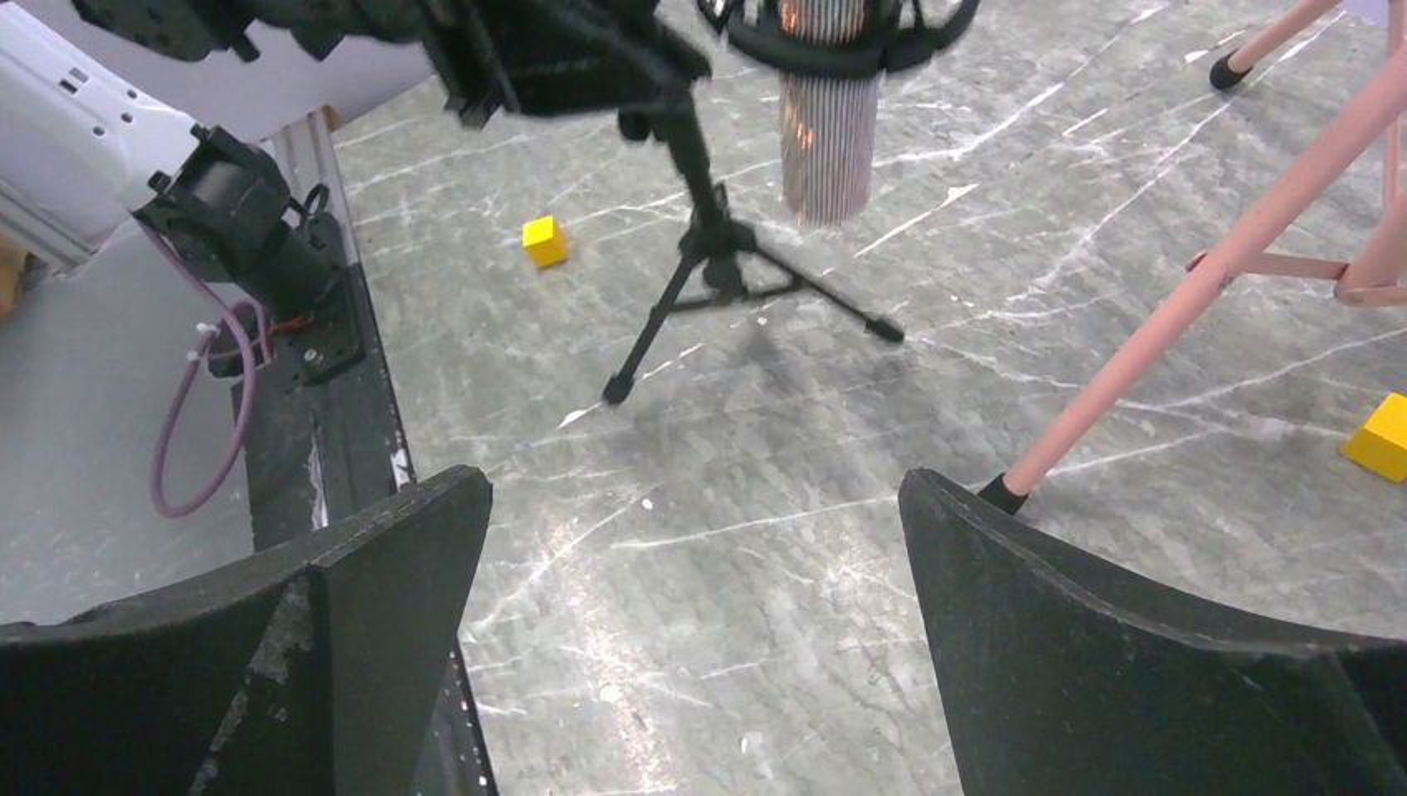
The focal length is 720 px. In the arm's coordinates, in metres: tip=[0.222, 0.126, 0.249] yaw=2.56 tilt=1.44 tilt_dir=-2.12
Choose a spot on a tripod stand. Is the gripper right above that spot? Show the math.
Tripod stand: pixel (720, 239)
Going straight down, the gripper lands at: (836, 695)
Offset right in the image ~ -0.030 m
Offset up in the image ~ 0.208 m
Image right, in the arm's axes = (cos(yaw), sin(yaw)) = (cos(2.56), sin(2.56)) = (-0.836, 0.549)
Image up, in the arm's axes = (-sin(yaw), cos(yaw)) = (-0.549, -0.836)
Move = offset right * image right + offset up * image up = -0.030 * (-0.836, 0.549) + 0.208 * (-0.549, -0.836) = (-0.089, -0.190) m
Target = tip + move = (0.222, 0.126) + (-0.089, -0.190) = (0.133, -0.064) m
Distance to move = sqrt((-0.089)**2 + (-0.190)**2) = 0.210 m
Lined up (within 0.02 m)? 0.210 >= 0.02, so no
